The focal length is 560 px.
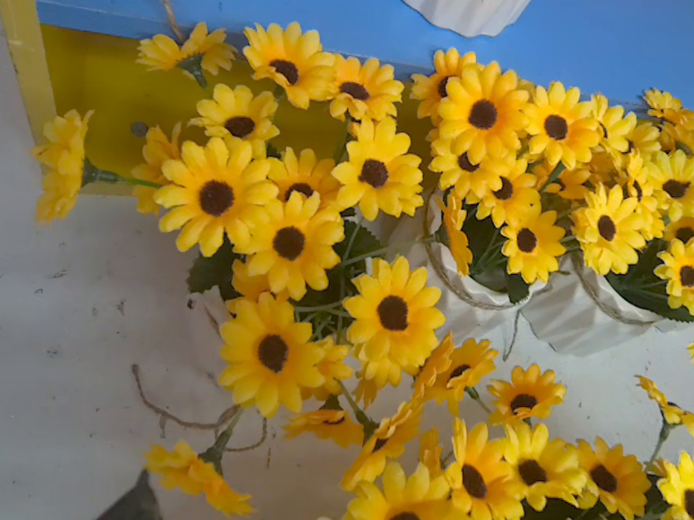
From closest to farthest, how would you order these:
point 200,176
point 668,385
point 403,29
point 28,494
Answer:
point 200,176 → point 403,29 → point 28,494 → point 668,385

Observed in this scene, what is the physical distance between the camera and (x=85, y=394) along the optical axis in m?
0.307

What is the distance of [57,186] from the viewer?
19.4cm

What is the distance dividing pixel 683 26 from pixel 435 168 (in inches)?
9.69

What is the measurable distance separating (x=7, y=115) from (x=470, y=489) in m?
0.317

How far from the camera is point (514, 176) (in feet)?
0.861

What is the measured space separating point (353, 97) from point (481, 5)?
9.6 cm

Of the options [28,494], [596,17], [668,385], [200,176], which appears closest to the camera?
[200,176]

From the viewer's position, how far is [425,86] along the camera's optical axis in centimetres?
26.0

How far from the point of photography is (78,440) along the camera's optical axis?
0.984ft

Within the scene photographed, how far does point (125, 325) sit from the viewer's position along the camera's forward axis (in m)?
0.323

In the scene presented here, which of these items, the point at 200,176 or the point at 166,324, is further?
the point at 166,324

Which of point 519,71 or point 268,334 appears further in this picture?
point 519,71

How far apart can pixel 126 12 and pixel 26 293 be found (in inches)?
6.27

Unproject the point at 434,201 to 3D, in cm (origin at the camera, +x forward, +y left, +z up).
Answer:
(27.1, -4.5, 2.8)

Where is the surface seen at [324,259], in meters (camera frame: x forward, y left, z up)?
(0.200, 0.006, 0.001)

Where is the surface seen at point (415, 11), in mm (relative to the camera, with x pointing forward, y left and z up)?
(272, -36, 119)

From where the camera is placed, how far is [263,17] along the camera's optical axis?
0.796ft

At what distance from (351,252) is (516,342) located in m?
0.178

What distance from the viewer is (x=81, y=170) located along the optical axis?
0.631 ft

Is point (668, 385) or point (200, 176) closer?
point (200, 176)

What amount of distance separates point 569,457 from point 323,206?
130 millimetres

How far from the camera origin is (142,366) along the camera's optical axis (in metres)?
0.318
